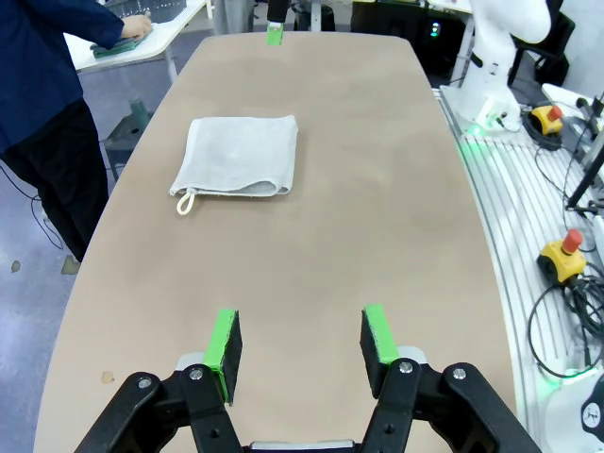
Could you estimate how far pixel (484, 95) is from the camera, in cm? 75.5 cm.
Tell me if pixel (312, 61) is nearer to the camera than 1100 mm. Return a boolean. True
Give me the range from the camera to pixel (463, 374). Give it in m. 0.094 m.
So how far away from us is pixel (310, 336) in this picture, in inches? 15.1 in.
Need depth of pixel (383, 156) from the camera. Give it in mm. 555 mm.
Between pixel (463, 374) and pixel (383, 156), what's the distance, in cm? 50.1 cm.
